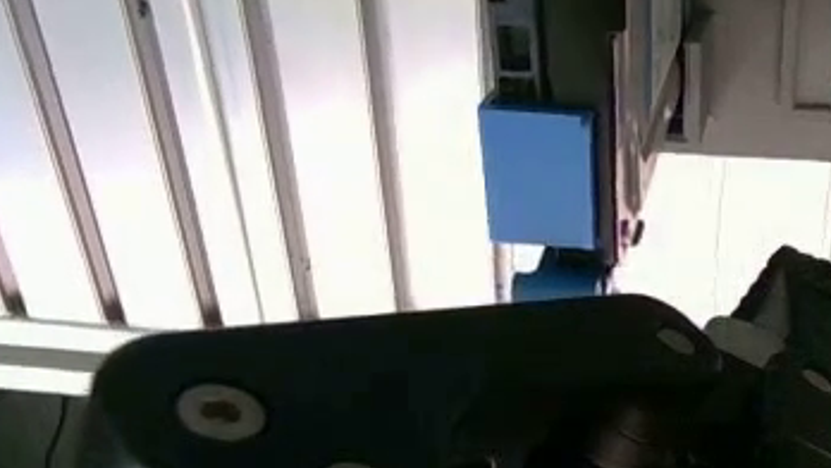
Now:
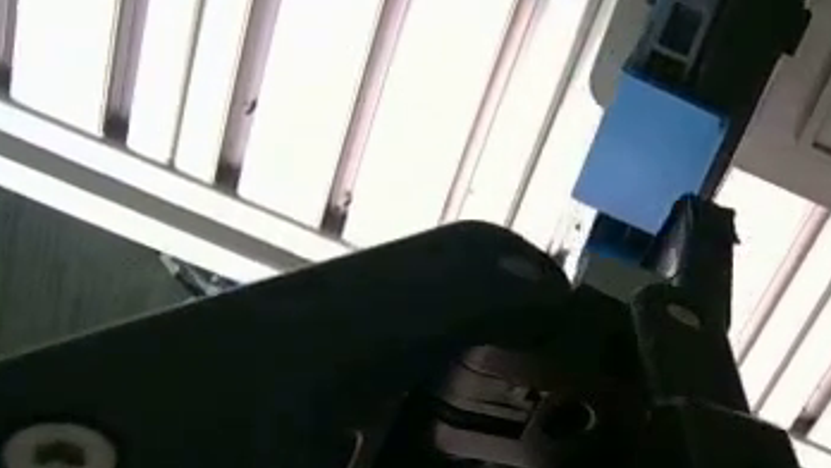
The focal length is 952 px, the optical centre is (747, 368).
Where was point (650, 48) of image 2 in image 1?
[498, 77]
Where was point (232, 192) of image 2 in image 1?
hidden
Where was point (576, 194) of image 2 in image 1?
[492, 237]
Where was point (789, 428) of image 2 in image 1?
out of view
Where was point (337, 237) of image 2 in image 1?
hidden
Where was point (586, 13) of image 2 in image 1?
hidden
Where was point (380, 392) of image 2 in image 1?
on the gripper
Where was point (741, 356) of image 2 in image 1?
hidden
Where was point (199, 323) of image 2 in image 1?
on the gripper
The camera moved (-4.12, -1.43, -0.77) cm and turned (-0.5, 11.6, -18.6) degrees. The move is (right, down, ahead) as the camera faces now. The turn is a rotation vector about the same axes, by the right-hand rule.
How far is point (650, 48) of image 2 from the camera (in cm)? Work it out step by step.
In image 1: (498, 77)
Lens distortion: small
Corrected for the turn = (498, 77) rotated by (0.5, -11.6, 18.6) degrees = (399, -53)
Shift in x = 399 - 650 = -251 px
Pixels from centre = 399 - 747 = -348 px
Depth = (focal length * move right - pixels from centre * move ahead) / shift = (952 * (-4.12) - (-348) * (-0.77)) / (-251) = (-3922.24 - 267.96) / (-251) = -4190.2 / (-251) = 16.7 cm
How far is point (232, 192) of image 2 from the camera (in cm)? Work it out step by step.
In image 1: hidden, so can't triangulate
Depth by eye: about 35.1 cm
